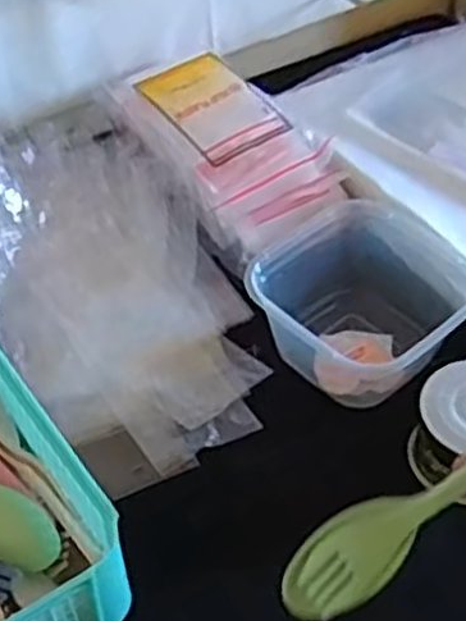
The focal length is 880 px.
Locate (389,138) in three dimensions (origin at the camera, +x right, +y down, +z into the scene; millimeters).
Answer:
(115, -124, 661)

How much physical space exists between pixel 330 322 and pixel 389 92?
0.212m

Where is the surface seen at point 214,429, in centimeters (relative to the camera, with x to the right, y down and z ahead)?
(-1.1, 7.0, 51.5)

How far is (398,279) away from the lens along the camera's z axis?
1.861 ft

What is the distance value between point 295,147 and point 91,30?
17.1cm

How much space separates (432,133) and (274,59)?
0.182 m

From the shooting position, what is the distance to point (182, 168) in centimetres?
61.2

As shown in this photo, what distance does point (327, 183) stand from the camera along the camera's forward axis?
0.634 meters

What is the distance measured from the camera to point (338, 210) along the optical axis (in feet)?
1.835

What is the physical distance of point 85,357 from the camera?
1.805 feet

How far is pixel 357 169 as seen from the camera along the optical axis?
2.058 ft

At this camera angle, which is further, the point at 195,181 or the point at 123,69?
the point at 123,69

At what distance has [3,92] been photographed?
64.5 centimetres

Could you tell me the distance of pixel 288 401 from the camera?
53.2 centimetres

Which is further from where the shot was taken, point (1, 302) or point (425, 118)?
point (425, 118)

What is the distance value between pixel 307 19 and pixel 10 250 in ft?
1.111

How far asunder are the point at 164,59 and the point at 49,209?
159 millimetres

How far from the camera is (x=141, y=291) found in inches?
23.41

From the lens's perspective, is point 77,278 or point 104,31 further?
point 104,31

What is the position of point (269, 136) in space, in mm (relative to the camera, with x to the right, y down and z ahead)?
(26, -120, 633)

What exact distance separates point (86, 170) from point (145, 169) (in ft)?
0.136
